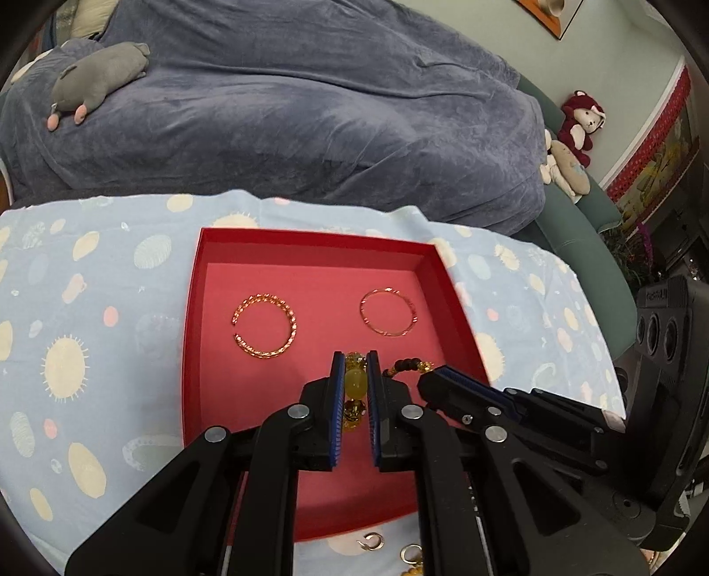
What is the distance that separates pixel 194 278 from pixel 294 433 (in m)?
0.161

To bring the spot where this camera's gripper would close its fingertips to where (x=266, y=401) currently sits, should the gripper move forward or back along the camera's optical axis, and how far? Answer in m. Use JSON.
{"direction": "forward", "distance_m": 0.062}

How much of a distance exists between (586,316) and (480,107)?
994 millimetres

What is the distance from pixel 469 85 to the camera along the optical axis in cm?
90.3

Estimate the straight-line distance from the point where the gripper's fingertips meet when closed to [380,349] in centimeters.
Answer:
12.8

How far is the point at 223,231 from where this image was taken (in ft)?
0.705

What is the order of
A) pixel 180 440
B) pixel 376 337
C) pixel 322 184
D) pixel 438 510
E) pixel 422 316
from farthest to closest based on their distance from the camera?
pixel 322 184, pixel 422 316, pixel 376 337, pixel 180 440, pixel 438 510

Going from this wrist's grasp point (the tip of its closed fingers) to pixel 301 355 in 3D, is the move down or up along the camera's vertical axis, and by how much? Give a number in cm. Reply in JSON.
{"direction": "down", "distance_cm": 2.3}

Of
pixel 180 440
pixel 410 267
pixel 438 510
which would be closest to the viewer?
pixel 438 510

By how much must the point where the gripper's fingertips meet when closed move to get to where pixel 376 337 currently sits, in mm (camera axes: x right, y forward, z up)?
(20, 128, -13)

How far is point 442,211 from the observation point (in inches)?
35.59

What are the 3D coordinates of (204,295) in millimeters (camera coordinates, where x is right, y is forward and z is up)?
(-137, 221, -7)

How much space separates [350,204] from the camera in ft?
2.708

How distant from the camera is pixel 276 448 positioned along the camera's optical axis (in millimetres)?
61

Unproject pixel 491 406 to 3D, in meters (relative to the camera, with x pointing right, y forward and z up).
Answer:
(0.066, 0.112, -0.058)

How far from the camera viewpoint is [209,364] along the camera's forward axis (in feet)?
0.626

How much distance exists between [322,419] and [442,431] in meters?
0.036

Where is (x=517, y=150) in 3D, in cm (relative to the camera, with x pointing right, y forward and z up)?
(72.4, 94.5, 61.3)

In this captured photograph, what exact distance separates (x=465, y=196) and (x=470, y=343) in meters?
0.782

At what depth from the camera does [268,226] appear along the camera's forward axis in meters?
0.295

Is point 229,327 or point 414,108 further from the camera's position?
point 414,108

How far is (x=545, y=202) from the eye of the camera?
1.019 m

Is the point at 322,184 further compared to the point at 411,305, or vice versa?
the point at 322,184

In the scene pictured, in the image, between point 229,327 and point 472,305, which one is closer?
point 229,327

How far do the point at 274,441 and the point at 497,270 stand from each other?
0.428 m

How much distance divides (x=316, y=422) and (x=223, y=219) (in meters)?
0.263

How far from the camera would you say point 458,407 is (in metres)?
0.119
